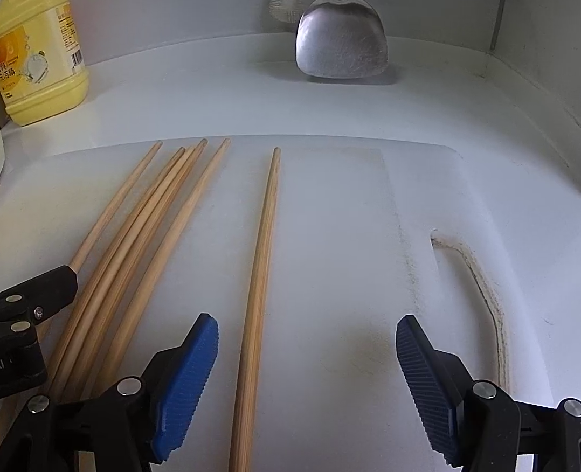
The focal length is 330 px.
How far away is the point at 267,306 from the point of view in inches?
5.34

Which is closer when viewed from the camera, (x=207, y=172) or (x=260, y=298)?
(x=260, y=298)

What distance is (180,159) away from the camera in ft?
0.664

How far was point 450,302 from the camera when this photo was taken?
5.36 inches

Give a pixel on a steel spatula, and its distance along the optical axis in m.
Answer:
(340, 23), 0.280 m

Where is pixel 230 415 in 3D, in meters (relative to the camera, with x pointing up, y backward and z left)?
(-0.064, -0.105, 0.022)

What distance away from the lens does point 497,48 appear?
0.337 m

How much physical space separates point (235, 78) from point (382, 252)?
0.928 ft

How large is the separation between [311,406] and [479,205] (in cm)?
15.0

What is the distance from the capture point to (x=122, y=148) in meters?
0.229

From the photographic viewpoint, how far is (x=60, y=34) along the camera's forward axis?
270 millimetres

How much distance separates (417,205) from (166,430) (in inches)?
6.41

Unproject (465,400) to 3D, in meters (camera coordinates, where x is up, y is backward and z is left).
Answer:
(-0.042, -0.068, -0.044)

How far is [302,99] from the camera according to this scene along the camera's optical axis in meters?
0.293

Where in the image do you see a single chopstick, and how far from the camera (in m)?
(258, 287), 0.139 m

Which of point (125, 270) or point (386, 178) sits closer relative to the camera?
point (125, 270)

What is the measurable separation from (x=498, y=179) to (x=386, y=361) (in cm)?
17.7

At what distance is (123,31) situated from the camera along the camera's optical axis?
0.340m

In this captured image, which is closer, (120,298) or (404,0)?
(120,298)
